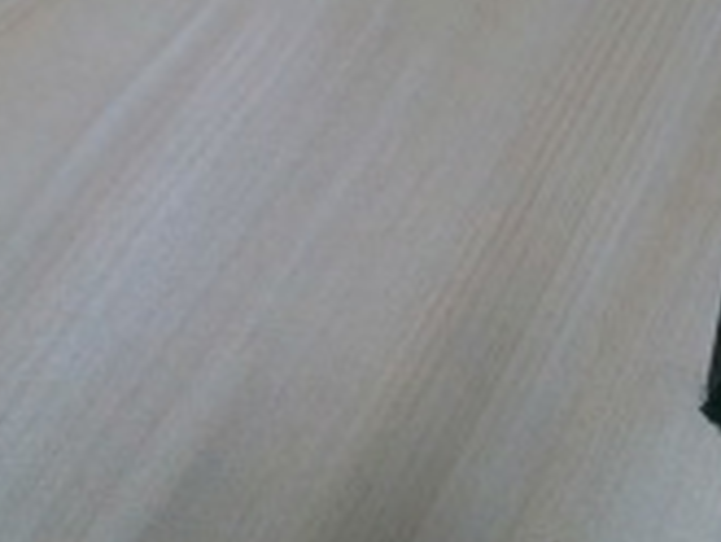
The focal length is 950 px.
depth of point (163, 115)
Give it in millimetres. Looks like 170 millimetres.
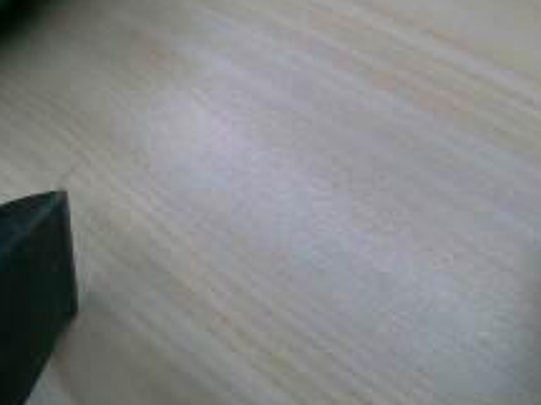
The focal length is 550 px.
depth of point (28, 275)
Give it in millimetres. Looks like 70 millimetres.
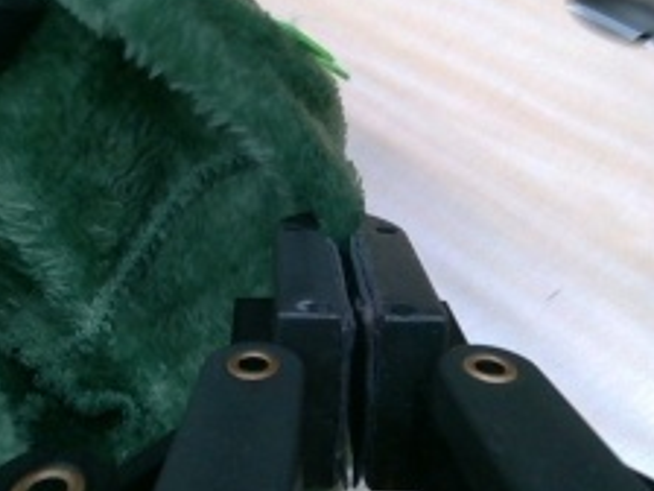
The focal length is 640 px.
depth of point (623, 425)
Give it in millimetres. Looks like 173 millimetres.
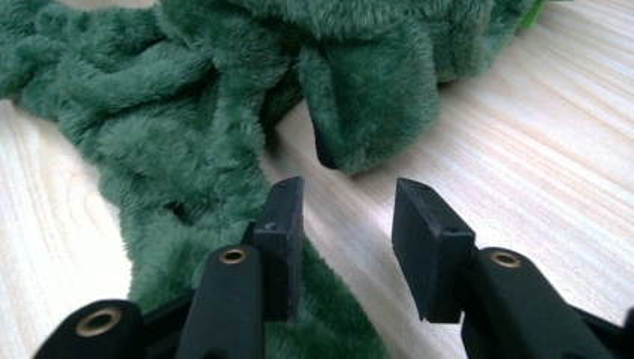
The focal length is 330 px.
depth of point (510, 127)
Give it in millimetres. Looks like 136 millimetres.
